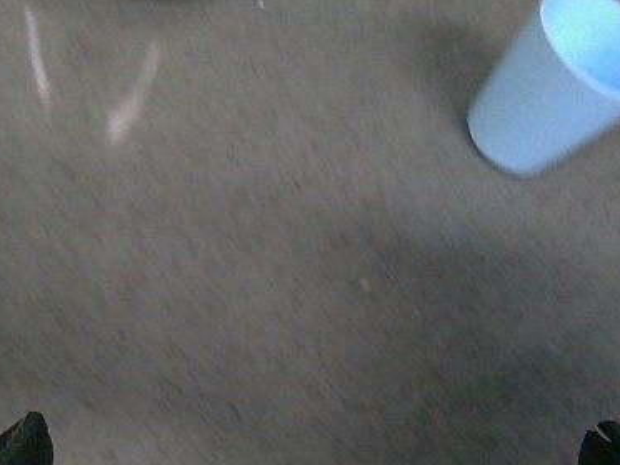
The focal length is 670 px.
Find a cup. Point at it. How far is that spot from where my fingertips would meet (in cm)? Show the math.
Where the fingertips would meet: pixel (309, 441), depth ≈ 10.2 cm
Cup: pixel (557, 75), depth ≈ 32.6 cm
Forward = object depth - fingertip depth = 32.6 - 10.2 = 22.4 cm
Right of the fingertips ≈ 14.2 cm
Down from the fingertips ≈ -13.2 cm
Total distance = √(forward² + right² + down²) = √(22.4² + 14.2² + (-13.2)²) = 29.6 cm
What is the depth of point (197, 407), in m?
0.280
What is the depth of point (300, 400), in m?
0.295
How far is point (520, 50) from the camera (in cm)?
34.5
